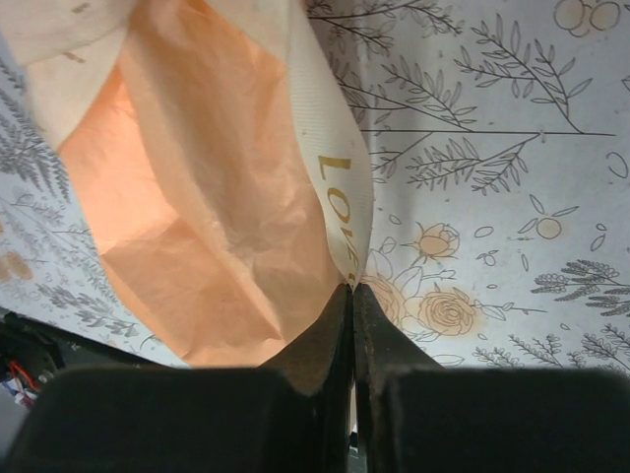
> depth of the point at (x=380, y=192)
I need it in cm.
19.1 centimeters.
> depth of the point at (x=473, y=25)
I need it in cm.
14.4 centimeters.
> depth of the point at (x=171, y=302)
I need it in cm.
19.9 centimeters.
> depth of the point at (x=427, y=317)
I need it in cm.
21.0 centimeters.
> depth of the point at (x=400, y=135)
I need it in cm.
17.4 centimeters.
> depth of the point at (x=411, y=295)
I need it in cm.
20.8 centimeters.
